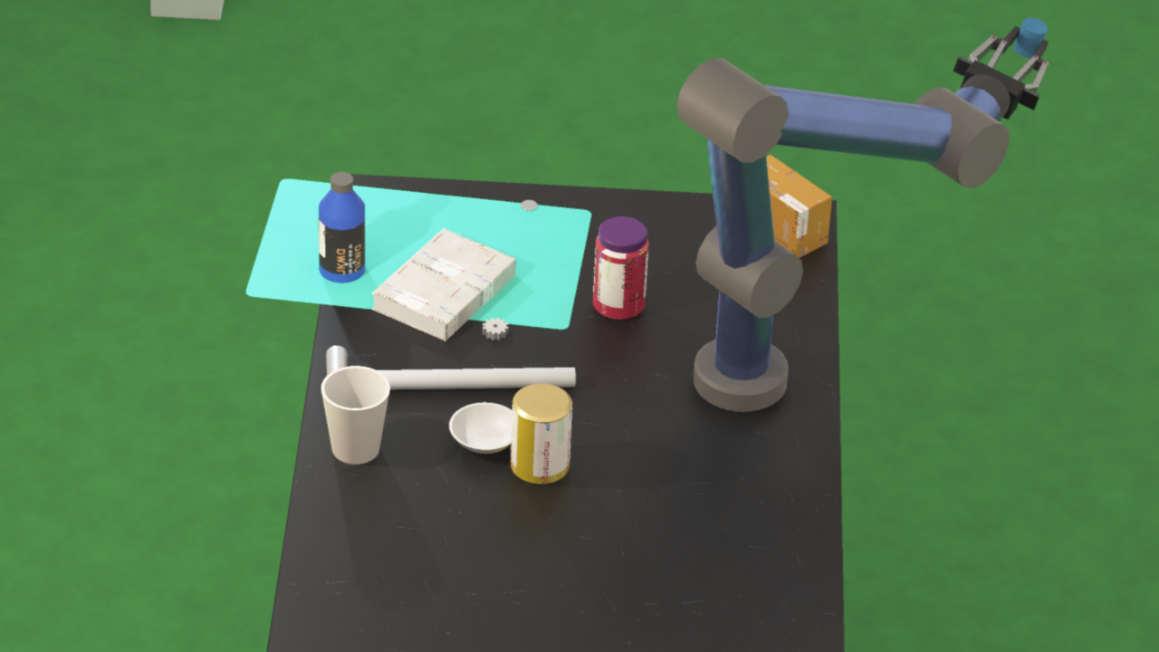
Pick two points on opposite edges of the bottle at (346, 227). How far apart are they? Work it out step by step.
True size ≈ 6.1 cm
Endpoints: (319, 227), (365, 227)
Size in the image = 365 − 319 = 46 px
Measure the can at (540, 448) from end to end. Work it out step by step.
True size ≈ 12.6 cm
Endpoints: (539, 484), (543, 384)
Size in the image = √((543 − 539)² + (484 − 384)²) = 100 px
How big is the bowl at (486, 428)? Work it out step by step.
True size ≈ 7.8 cm
Endpoints: (450, 428), (511, 428)
Size in the image = 511 − 450 = 61 px
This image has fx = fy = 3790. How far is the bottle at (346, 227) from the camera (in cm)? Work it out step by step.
Distance = focal length × true size / size in the image = 3790 × 6.1 / 46 = 502.6 cm
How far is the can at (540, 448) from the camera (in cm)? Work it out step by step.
Distance = focal length × true size / size in the image = 3790 × 12.6 / 100 = 477.5 cm
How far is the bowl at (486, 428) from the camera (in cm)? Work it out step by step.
Distance = focal length × true size / size in the image = 3790 × 7.8 / 61 = 484.6 cm
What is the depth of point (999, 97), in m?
4.826
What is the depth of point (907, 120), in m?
4.704
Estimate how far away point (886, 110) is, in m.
4.694
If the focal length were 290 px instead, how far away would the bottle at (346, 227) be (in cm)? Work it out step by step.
Distance = focal length × true size / size in the image = 290 × 6.1 / 46 = 38.5 cm
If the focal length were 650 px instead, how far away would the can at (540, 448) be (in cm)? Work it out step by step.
Distance = focal length × true size / size in the image = 650 × 12.6 / 100 = 81.9 cm
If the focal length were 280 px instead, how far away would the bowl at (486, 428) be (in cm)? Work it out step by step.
Distance = focal length × true size / size in the image = 280 × 7.8 / 61 = 35.8 cm
